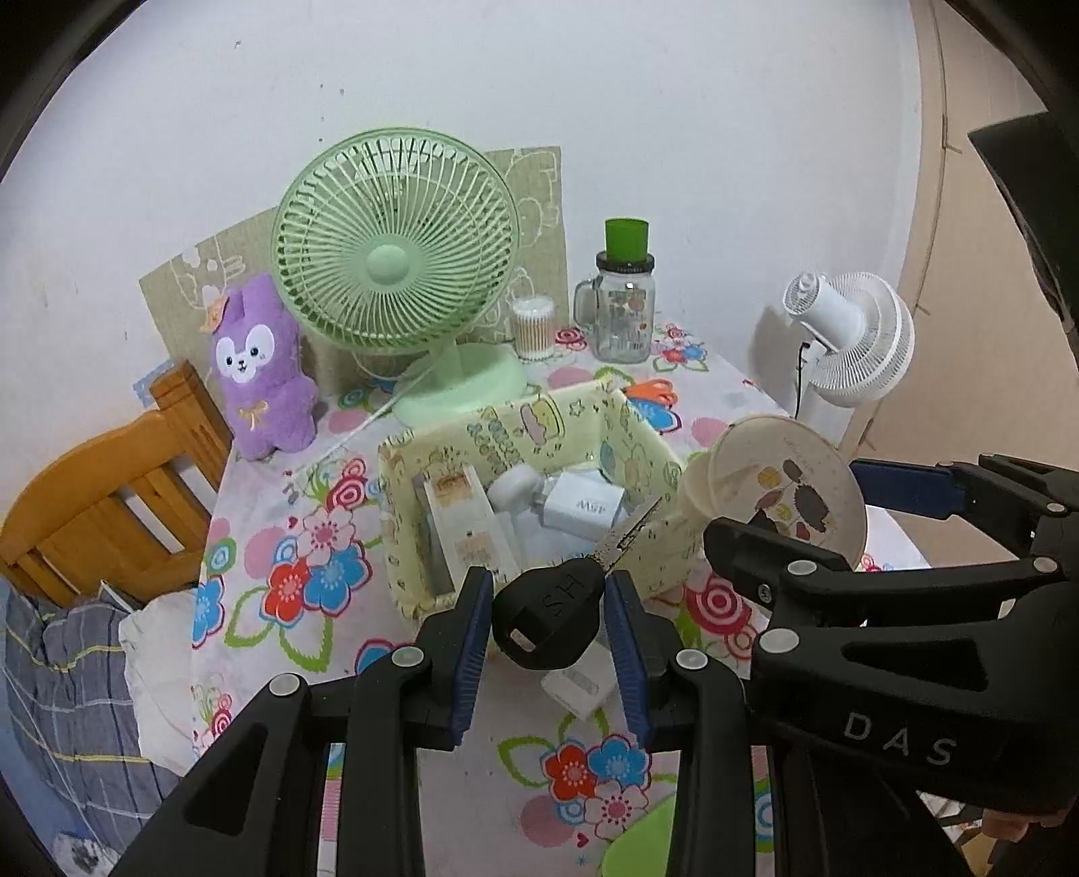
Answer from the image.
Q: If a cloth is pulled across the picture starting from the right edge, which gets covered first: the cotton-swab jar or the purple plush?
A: the cotton-swab jar
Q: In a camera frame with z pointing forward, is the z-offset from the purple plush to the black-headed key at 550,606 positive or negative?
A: negative
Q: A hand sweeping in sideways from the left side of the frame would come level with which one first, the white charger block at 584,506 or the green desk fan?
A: the green desk fan
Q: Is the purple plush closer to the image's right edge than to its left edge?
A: no
